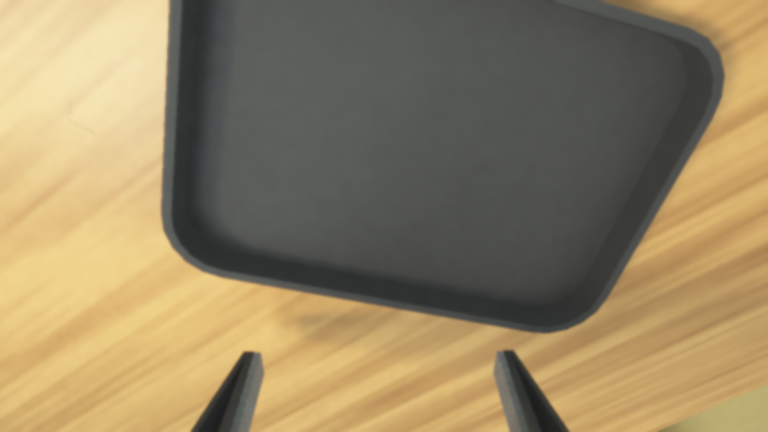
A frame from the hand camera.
Q: How far must the arm move sideways so the gripper is aligned with the tray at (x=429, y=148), in centimetres?
A: Right by 1.2 centimetres.
Q: Along the approach direction, how far must the gripper still advance to reach the tray, in centimetres?
A: 1.4 centimetres.
Q: What's the left-right and up-down distance between where the gripper is pointing and the point at (x=222, y=366)?
(a) right by 4.9 centimetres, down by 1.5 centimetres
(b) left by 4.9 centimetres, down by 1.5 centimetres
A: b
